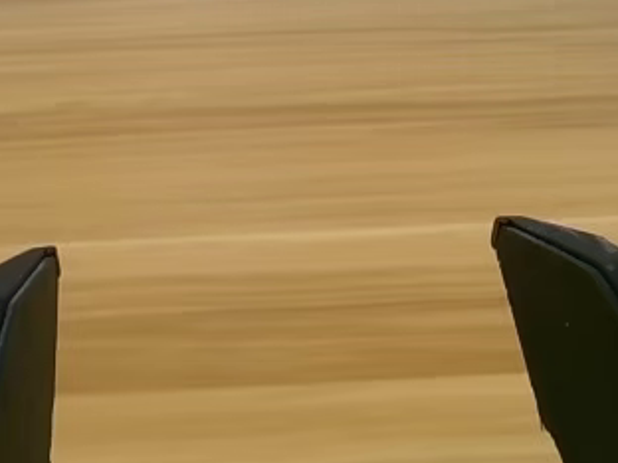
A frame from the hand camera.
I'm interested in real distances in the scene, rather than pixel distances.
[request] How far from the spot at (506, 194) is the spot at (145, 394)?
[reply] Approximately 7.3 inches
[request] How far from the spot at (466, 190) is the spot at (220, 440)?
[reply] Approximately 7.0 inches
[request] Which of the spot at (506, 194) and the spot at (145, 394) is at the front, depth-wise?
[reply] The spot at (145, 394)
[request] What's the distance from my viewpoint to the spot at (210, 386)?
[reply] Approximately 9.3 inches
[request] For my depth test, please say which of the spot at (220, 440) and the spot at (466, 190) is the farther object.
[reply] The spot at (466, 190)
